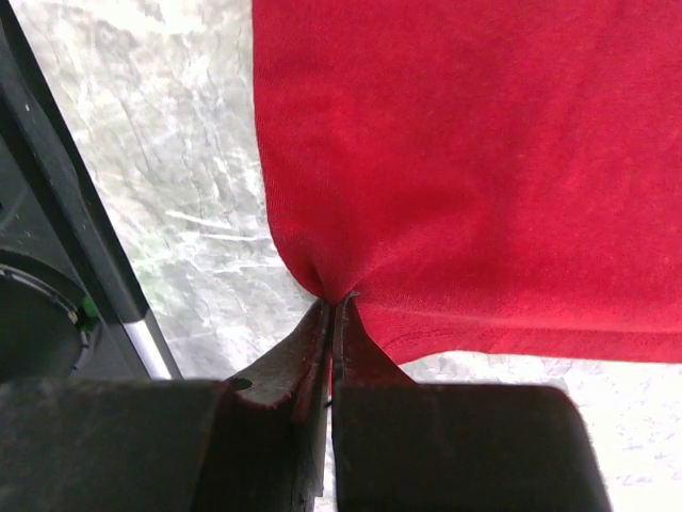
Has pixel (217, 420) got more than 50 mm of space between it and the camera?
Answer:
no
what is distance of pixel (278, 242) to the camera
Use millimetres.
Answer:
The depth at pixel (278, 242) is 172 mm.
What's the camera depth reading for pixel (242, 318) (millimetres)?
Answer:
The distance between the camera and pixel (242, 318) comes out to 198 mm.
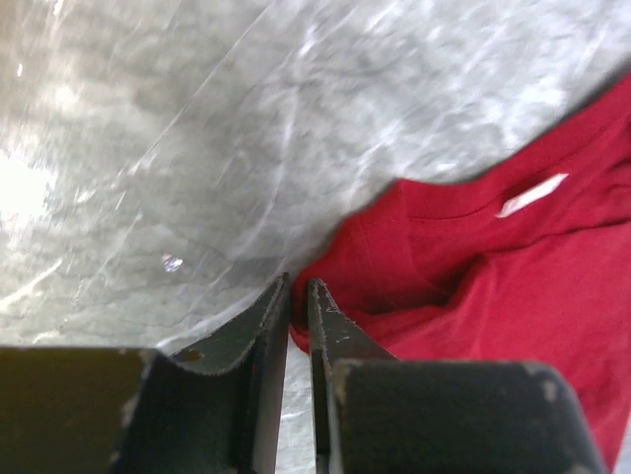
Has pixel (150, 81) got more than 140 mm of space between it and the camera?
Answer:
no
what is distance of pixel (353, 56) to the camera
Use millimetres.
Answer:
The depth at pixel (353, 56) is 131 mm.
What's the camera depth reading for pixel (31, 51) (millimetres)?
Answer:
The distance between the camera and pixel (31, 51) comes out to 98 mm.
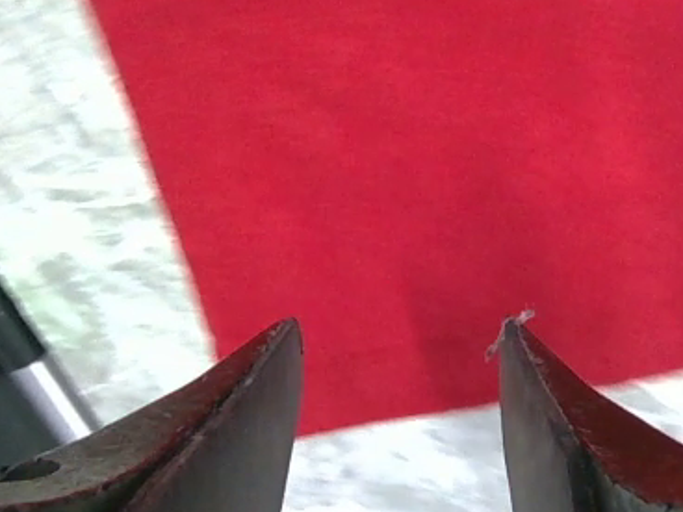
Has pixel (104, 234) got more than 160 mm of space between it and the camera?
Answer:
yes
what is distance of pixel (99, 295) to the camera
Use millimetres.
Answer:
The depth at pixel (99, 295) is 228 mm.
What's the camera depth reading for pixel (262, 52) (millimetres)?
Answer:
The distance between the camera and pixel (262, 52) comes out to 187 mm.
